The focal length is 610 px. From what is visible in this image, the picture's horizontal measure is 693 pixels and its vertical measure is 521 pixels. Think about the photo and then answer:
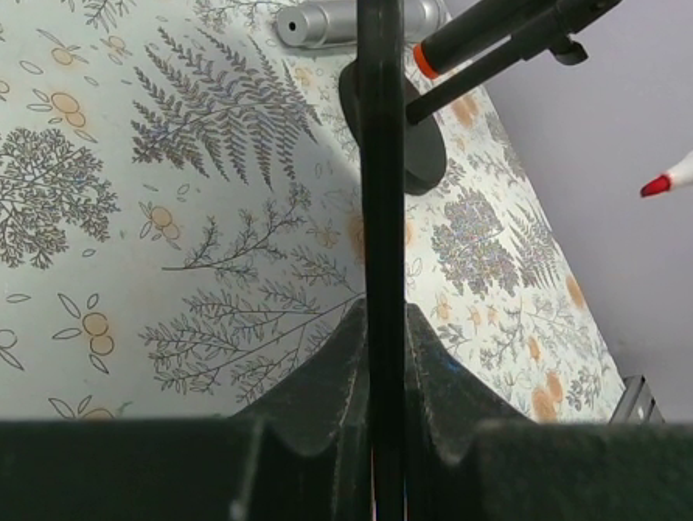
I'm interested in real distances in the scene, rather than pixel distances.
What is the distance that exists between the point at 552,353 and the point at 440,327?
0.186m

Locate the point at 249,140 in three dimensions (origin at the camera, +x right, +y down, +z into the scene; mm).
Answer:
(-53, -66, 340)

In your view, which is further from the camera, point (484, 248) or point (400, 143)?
point (484, 248)

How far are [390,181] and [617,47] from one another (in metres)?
0.701

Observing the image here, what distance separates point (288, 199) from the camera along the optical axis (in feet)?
1.135

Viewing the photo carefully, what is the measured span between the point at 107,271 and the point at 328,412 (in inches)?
7.28

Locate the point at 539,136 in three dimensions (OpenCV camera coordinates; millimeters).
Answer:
(239, -153, 732)

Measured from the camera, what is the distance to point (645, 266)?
68.9 centimetres

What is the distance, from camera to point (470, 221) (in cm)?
52.3

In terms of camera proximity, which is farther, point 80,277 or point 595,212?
point 595,212

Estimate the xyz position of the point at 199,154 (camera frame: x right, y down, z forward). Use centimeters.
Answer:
(-7.2, -5.2, 30.7)

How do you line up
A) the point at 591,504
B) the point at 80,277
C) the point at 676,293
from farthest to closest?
the point at 676,293 → the point at 80,277 → the point at 591,504

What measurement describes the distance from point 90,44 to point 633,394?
2.122ft

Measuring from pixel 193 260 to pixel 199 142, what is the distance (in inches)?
2.65

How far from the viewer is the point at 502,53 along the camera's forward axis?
409 millimetres

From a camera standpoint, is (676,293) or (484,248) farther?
(676,293)

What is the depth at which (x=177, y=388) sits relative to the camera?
24.7 cm

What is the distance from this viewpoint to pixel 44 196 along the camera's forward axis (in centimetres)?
23.6

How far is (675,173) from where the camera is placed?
12.5 centimetres

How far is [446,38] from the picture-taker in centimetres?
47.6

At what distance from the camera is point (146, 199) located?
27.2 cm

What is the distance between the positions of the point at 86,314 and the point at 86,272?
0.017m

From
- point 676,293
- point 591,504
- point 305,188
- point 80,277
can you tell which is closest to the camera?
point 591,504
